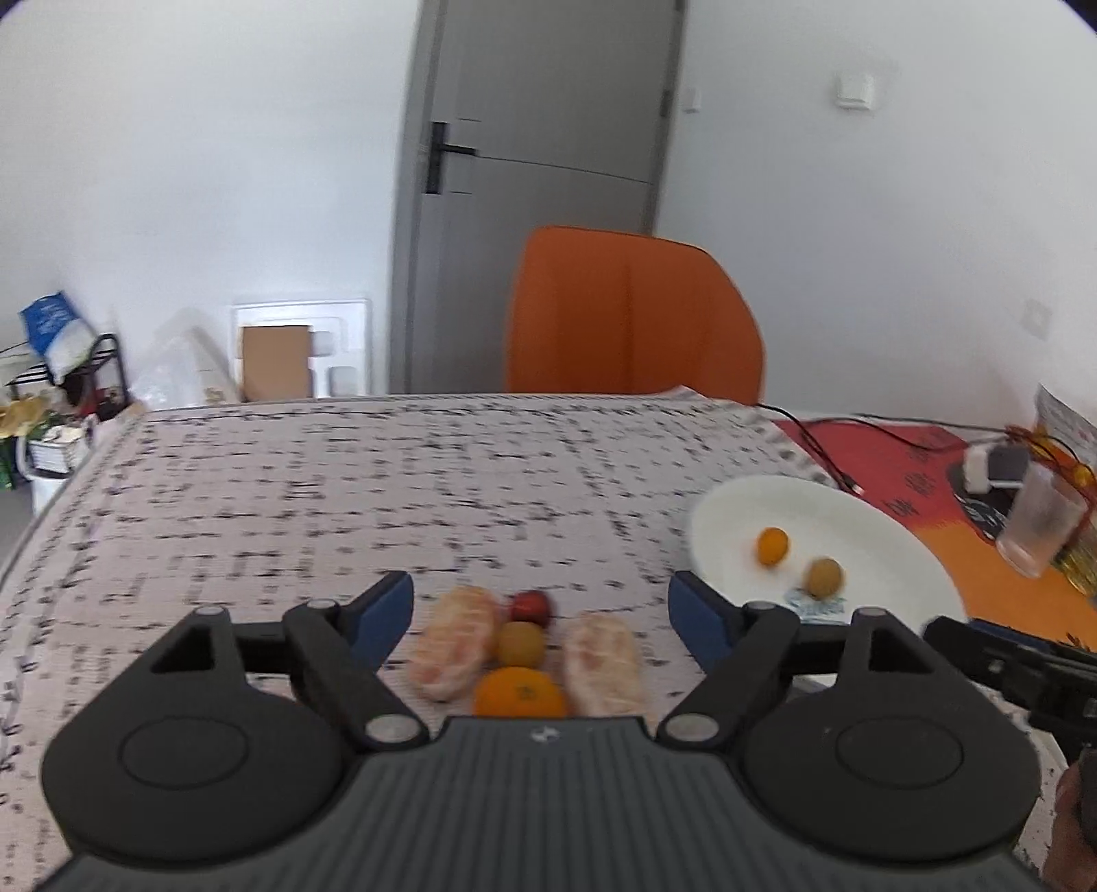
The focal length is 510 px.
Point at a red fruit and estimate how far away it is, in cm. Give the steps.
Pixel: (531, 605)
Edges: (510, 602), (552, 611)
Size in pixels = √((552 - 510)² + (611 - 602)²) = 43 px
Physical size ≈ 2.1 cm
Depth = focal length × physical size / size in pixels = 510 × 2.1 / 43 = 24.9 cm
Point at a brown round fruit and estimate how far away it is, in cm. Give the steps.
Pixel: (520, 646)
Edges: (497, 642), (545, 646)
Size in pixels = √((545 - 497)² + (646 - 642)²) = 48 px
Physical size ≈ 2.2 cm
Depth = focal length × physical size / size in pixels = 510 × 2.2 / 48 = 23.4 cm
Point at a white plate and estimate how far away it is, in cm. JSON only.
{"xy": [893, 571], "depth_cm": 30.0}
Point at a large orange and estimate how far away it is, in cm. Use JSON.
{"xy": [515, 691], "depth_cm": 19.0}
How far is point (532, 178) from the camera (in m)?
1.47
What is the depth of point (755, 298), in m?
1.21
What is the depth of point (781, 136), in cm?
100.6
